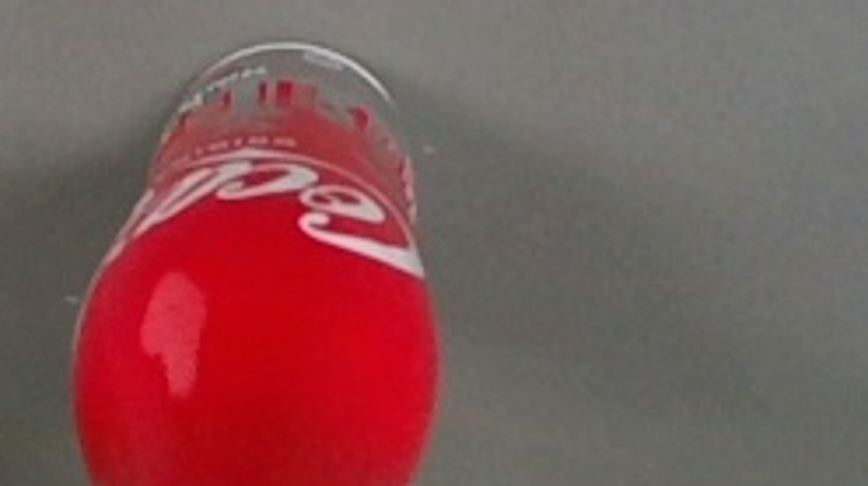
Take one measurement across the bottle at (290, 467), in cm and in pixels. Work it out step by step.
Actual size ≈ 3.9 cm
Endpoints: (84, 459), (409, 473)
Apparent size = √((409 - 84)² + (473 - 459)²) = 325 px
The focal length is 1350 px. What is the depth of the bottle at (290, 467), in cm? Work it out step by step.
Distance from the camera = focal length × actual size / apparent size = 1350 × 3.9 / 325 = 16.2 cm
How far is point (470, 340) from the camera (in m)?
0.302
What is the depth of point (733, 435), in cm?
30.6
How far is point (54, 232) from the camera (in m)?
0.299
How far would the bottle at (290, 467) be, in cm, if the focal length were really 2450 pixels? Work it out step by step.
Distance from the camera = focal length × actual size / apparent size = 2450 × 3.9 / 325 = 29.4 cm
